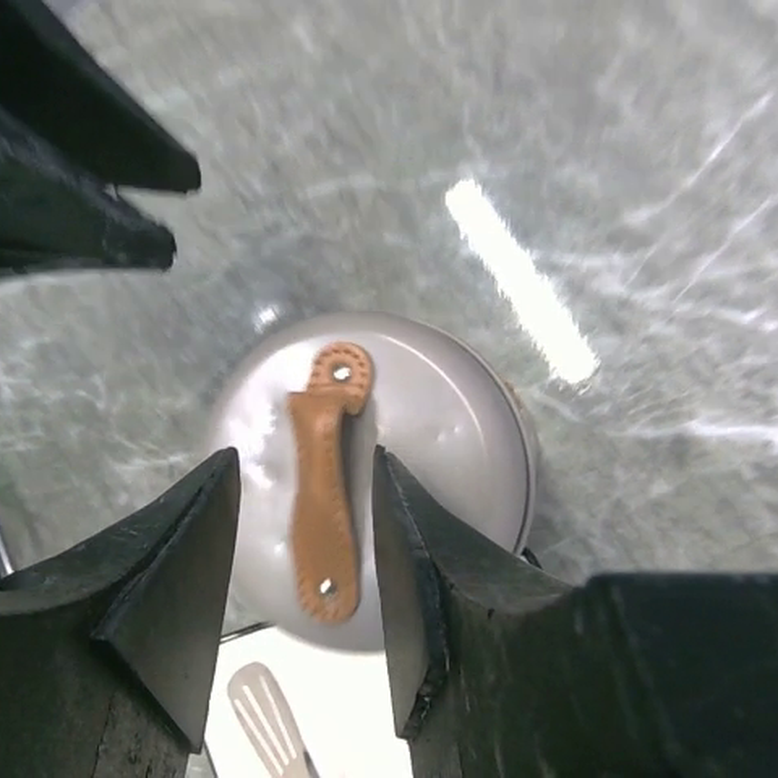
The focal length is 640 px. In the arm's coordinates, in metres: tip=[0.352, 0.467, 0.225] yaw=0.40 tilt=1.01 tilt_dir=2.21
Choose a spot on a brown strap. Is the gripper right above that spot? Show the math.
Brown strap: pixel (324, 551)
Where the gripper would land: (350, 461)
Error right in the picture ≈ -0.009 m
Error up in the picture ≈ -0.027 m
Picture right, in the arm's axes = (cos(yaw), sin(yaw)) = (cos(0.40), sin(0.40)) = (0.921, 0.389)
Picture up, in the arm's axes = (-sin(yaw), cos(yaw)) = (-0.389, 0.921)
Move = error right × picture right + error up × picture up = -0.009 × (0.921, 0.389) + (-0.027) × (-0.389, 0.921) = (0.002, -0.028) m
Goal = tip + move = (0.352, 0.467) + (0.002, -0.028) = (0.354, 0.439) m
Length of the move = √(0.002² + (-0.028)²) = 0.028 m
Lined up (within 0.02 m)? 0.028 ≥ 0.02, so no
